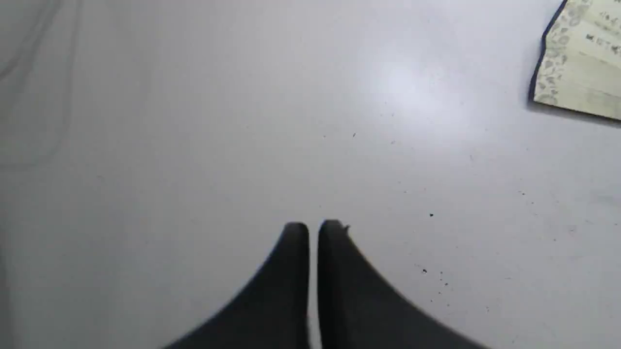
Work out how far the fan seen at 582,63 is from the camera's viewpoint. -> 17 in
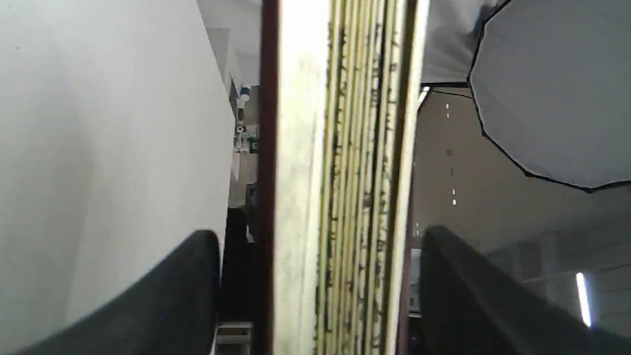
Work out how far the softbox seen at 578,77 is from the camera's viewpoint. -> 82 in
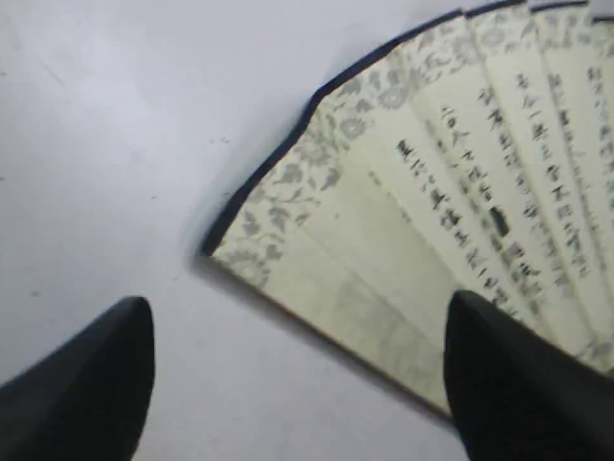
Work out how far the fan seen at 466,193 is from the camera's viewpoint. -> 10 in
